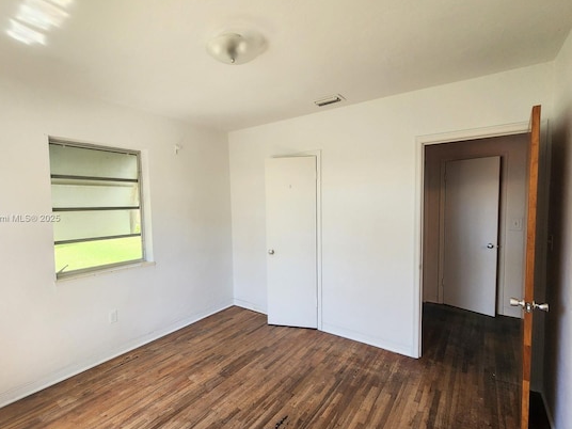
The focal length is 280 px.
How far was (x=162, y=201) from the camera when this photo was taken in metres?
3.05

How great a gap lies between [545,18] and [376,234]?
5.96 feet

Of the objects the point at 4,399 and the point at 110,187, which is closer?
the point at 4,399

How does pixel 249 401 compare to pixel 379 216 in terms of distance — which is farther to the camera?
pixel 379 216

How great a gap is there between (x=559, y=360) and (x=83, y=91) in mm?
3907

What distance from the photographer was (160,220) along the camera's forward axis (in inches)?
119

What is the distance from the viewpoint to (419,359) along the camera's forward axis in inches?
106

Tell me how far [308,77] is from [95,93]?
6.02ft

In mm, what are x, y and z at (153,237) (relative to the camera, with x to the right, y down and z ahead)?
(-1444, 250, 2950)

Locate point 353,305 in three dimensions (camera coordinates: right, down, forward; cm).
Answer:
(70, 97, 305)

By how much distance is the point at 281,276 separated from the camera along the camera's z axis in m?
3.41

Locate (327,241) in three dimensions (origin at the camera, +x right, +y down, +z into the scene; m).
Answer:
(0.44, 0.30, 3.16)

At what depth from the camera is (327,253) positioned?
3175mm

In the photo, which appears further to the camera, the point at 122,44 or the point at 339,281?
the point at 339,281

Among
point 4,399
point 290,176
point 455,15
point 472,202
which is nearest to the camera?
point 455,15

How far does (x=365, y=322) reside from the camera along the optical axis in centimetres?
298

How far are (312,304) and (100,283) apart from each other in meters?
2.21

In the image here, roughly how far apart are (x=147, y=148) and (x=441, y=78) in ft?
9.10

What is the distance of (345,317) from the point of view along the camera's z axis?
3.11 meters

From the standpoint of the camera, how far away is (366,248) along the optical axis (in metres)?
2.93

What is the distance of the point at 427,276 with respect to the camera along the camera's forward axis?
424 cm

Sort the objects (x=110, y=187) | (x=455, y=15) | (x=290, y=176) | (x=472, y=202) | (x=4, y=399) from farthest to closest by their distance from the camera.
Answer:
1. (x=472, y=202)
2. (x=290, y=176)
3. (x=110, y=187)
4. (x=4, y=399)
5. (x=455, y=15)

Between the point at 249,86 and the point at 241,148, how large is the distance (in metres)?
1.48
